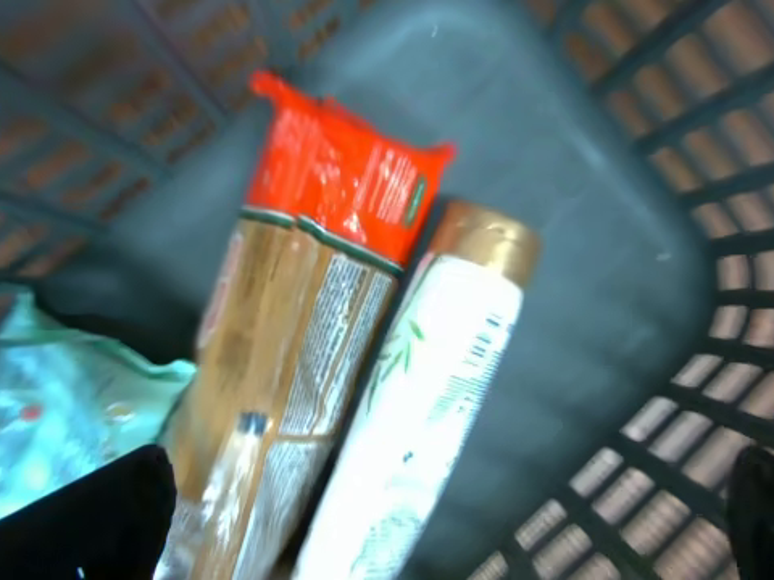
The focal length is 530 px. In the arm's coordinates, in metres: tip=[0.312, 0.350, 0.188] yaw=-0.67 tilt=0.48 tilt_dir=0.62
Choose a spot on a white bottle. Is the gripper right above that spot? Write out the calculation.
White bottle: at (432, 387)
Where the gripper would land: (396, 376)
Offset right in the picture: about 0.014 m
Offset up in the picture: about -0.004 m
Picture right, in the arm's axes = (cos(yaw), sin(yaw)) = (cos(-0.67), sin(-0.67)) = (0.784, -0.621)
Picture up, in the arm's axes = (-sin(yaw), cos(yaw)) = (0.621, 0.784)
Move = offset right * picture right + offset up * picture up = 0.014 * (0.784, -0.621) + (-0.004) * (0.621, 0.784) = (0.008, -0.012) m
Target = tip + move = (0.312, 0.350) + (0.008, -0.012) = (0.320, 0.338) m
Distance to move = sqrt(0.008^2 + (-0.012)^2) = 0.014 m
Lined up (within 0.02 m)? 0.014 < 0.02, so yes
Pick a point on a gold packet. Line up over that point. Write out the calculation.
Gold packet: at (312, 306)
Where the gripper would land: (396, 376)
Offset right in the picture: about -0.035 m
Offset up in the picture: about 0.027 m
Picture right, in the arm's axes = (cos(yaw), sin(yaw)) = (cos(-0.67), sin(-0.67)) = (0.784, -0.621)
Picture up, in the arm's axes = (-sin(yaw), cos(yaw)) = (0.621, 0.784)
Move = offset right * picture right + offset up * picture up = -0.035 * (0.784, -0.621) + 0.027 * (0.621, 0.784) = (-0.011, 0.043) m
Target = tip + move = (0.312, 0.350) + (-0.011, 0.043) = (0.301, 0.393) m
Distance to move = sqrt((-0.011)^2 + 0.043^2) = 0.044 m
Lined up to begin with (within 0.02 m)? 0.044 >= 0.02, so no
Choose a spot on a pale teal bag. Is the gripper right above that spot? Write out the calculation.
Pale teal bag: at (36, 401)
Where the gripper would land: (396, 376)
Offset right in the picture: about -0.145 m
Offset up in the picture: about -0.012 m
Picture right, in the arm's axes = (cos(yaw), sin(yaw)) = (cos(-0.67), sin(-0.67)) = (0.784, -0.621)
Picture up, in the arm's axes = (-sin(yaw), cos(yaw)) = (0.621, 0.784)
Move = offset right * picture right + offset up * picture up = -0.145 * (0.784, -0.621) + (-0.012) * (0.621, 0.784) = (-0.121, 0.081) m
Target = tip + move = (0.312, 0.350) + (-0.121, 0.081) = (0.191, 0.431) m
Distance to move = sqrt((-0.121)^2 + 0.081^2) = 0.146 m
Lined up (within 0.02 m)? 0.146 >= 0.02, so no
